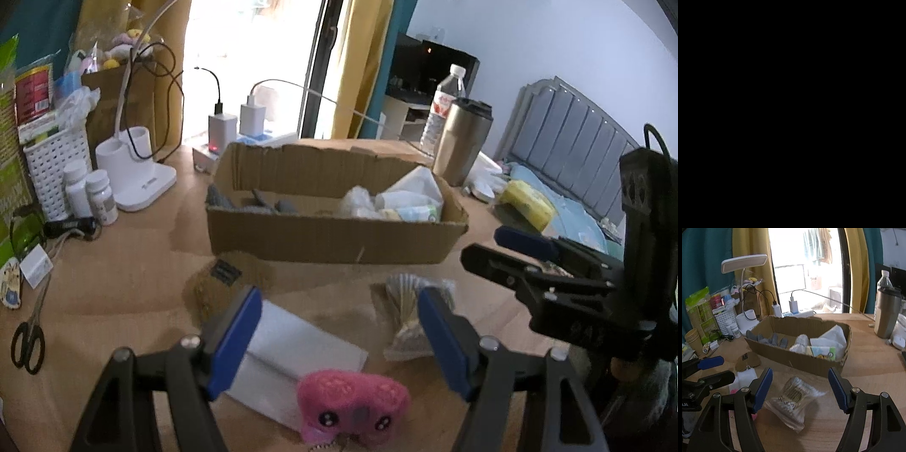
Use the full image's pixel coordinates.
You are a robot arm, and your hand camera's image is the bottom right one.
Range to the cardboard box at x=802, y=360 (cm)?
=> about 20.2 cm
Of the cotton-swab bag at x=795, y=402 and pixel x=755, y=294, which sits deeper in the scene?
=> pixel x=755, y=294
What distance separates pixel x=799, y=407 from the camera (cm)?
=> about 14.1 cm
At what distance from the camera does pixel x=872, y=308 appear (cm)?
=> about 83.9 cm
